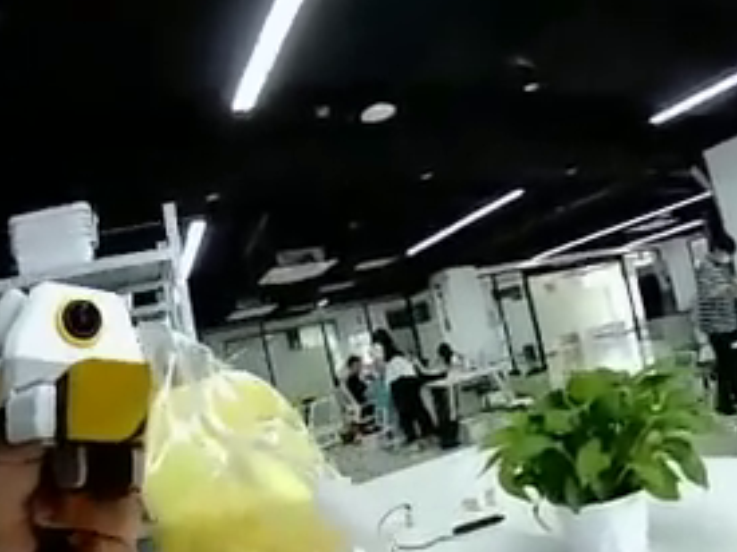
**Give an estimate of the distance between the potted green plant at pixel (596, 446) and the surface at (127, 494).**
0.63 m

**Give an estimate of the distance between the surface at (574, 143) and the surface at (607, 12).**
1.99 m

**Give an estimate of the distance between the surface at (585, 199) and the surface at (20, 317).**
5.86 m

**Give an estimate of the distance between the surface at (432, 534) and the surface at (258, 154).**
3.20 m

